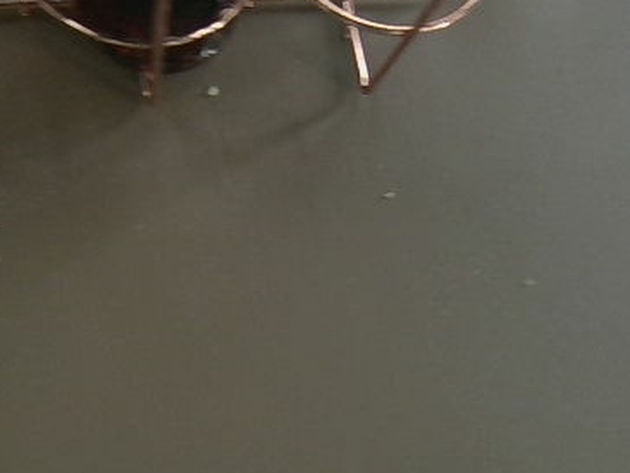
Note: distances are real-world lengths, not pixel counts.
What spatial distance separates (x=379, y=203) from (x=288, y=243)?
0.04 meters

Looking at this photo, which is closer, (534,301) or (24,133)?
(24,133)

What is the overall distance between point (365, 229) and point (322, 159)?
3.5 centimetres

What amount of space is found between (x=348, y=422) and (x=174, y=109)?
0.14 metres

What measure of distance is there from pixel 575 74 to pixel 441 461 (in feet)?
0.61

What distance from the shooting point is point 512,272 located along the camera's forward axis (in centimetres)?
35.1

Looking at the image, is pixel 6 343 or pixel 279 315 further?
pixel 279 315

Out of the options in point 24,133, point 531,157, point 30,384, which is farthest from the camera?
point 531,157

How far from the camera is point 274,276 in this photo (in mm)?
324

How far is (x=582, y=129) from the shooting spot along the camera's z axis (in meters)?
0.38

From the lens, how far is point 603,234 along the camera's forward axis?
0.37 meters

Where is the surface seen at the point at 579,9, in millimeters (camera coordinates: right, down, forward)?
(122, -105, 389)

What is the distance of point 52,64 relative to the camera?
320 millimetres

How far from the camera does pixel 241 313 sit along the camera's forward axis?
31.7 centimetres

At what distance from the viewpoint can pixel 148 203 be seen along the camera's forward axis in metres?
0.32

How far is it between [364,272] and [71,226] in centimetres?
11.9

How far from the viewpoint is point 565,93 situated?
377 millimetres

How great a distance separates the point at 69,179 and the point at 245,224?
71mm

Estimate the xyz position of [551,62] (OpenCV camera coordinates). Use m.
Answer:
(0.107, -0.079, 0.379)

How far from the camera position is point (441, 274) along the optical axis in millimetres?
342

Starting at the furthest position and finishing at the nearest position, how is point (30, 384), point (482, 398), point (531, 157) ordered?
point (531, 157), point (482, 398), point (30, 384)

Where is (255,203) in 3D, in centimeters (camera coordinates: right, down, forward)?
(-2.4, -1.3, 32.8)

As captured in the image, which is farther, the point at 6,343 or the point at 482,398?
the point at 482,398
